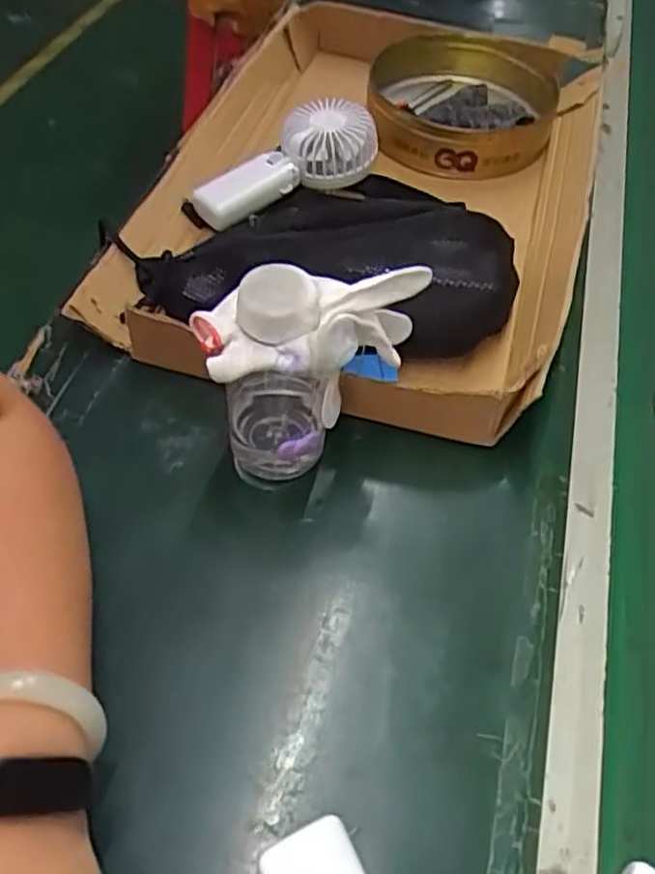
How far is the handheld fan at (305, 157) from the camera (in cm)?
62.7
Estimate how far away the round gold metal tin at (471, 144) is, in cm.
72.3
